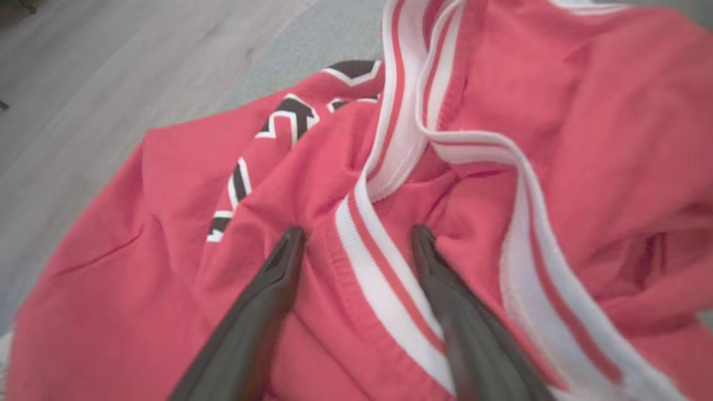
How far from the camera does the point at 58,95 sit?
2.380 ft

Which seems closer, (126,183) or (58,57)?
(126,183)

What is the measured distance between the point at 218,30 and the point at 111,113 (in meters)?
0.394

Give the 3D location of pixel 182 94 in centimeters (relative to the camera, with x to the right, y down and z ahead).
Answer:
(-46.3, -31.5, 71.1)

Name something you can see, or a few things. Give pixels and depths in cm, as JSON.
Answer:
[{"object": "wooden floor", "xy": [84, 84], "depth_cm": 73.9}]

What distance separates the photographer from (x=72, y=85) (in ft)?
2.423

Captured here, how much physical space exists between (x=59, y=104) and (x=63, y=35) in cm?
36.5

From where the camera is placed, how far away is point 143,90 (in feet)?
2.354

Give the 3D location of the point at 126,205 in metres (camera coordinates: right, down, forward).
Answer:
(-0.111, -0.003, 0.128)

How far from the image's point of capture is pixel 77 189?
596 millimetres

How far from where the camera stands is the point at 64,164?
62.6 centimetres

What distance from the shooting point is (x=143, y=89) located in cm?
71.9

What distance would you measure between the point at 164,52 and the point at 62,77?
314 mm

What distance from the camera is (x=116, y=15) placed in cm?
87.6

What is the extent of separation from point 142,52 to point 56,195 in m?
0.488

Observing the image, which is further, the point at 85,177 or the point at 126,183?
the point at 85,177

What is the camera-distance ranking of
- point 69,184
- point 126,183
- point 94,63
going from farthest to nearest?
point 94,63 → point 69,184 → point 126,183

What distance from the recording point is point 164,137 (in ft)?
0.445
